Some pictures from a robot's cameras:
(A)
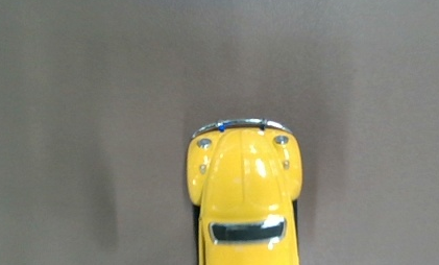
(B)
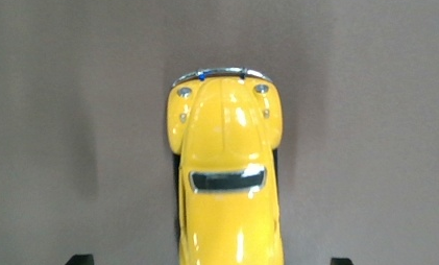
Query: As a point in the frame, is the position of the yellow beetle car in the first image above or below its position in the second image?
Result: below
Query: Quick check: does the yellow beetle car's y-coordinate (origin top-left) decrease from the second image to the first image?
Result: no
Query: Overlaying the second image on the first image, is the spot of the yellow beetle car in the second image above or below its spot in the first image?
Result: above
